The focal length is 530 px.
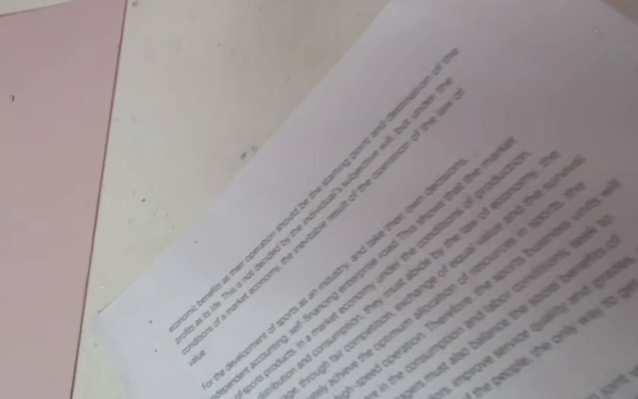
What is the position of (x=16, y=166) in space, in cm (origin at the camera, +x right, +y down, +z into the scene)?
(-17.3, -1.9, 27.8)

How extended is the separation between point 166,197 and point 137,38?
8.5 centimetres

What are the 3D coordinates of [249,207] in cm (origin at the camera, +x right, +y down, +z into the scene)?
(-3.0, 0.3, 22.7)

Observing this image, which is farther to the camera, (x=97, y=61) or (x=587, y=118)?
(x=97, y=61)

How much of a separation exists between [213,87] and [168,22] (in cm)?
4.6

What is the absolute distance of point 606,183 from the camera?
19.2 centimetres

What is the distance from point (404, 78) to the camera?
0.718ft

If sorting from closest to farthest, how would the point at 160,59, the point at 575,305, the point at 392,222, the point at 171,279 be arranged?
the point at 575,305
the point at 392,222
the point at 171,279
the point at 160,59

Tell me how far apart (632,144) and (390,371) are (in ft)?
0.31

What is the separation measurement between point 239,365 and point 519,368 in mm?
93

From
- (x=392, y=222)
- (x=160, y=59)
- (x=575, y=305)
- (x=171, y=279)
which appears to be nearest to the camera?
(x=575, y=305)

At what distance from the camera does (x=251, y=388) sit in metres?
0.21

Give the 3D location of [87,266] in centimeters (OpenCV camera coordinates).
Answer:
(-11.4, 3.1, 24.7)

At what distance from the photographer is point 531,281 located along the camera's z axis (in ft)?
0.63

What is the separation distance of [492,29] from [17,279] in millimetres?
240

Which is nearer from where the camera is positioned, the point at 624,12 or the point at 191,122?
the point at 624,12

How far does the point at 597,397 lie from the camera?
0.18m

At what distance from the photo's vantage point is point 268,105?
0.23 m

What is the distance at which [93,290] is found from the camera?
24.2 centimetres

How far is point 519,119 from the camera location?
0.20m

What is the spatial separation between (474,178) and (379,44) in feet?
0.20

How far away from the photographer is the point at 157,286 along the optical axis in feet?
0.76
